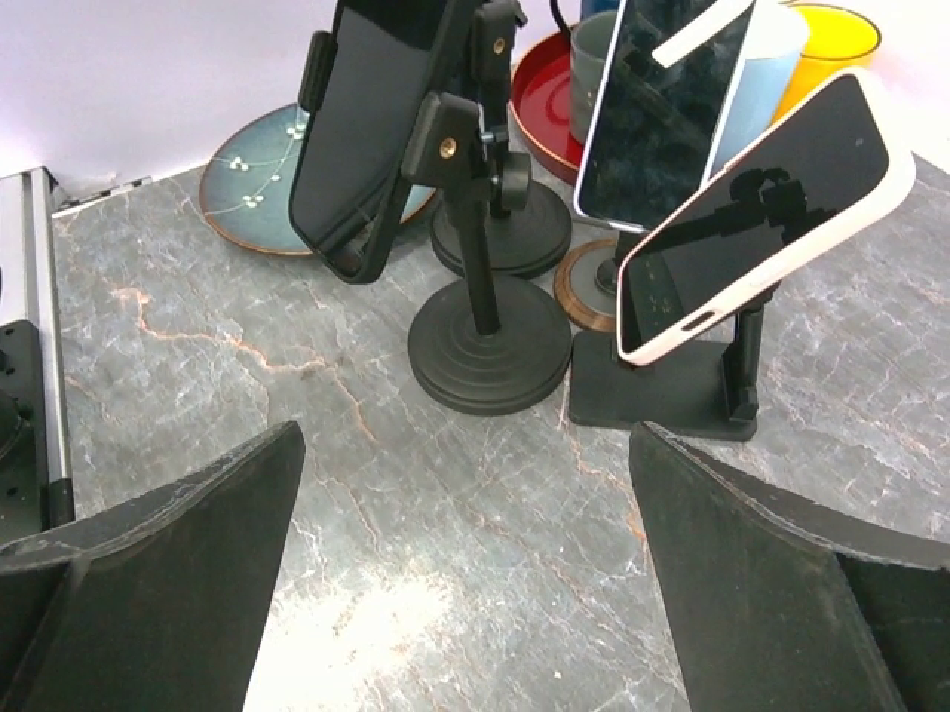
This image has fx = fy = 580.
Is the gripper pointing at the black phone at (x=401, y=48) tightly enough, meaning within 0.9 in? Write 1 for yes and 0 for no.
0

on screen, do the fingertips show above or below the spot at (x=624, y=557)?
above

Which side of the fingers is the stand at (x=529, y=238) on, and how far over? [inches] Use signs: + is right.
1.8

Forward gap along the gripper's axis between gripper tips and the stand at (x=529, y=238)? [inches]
10.8

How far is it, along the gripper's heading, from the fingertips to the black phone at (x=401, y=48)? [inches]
6.1

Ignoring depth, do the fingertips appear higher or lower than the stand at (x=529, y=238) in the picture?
lower

